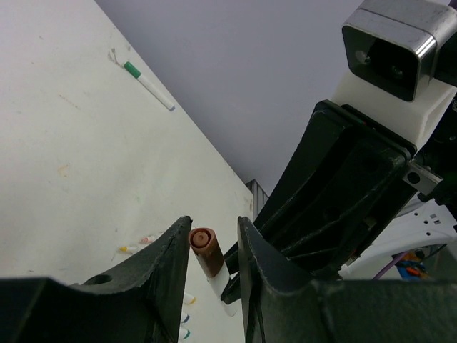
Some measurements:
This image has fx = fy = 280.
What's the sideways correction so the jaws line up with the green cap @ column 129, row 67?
left by 17 centimetres
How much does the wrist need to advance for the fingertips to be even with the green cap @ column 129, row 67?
about 39 centimetres
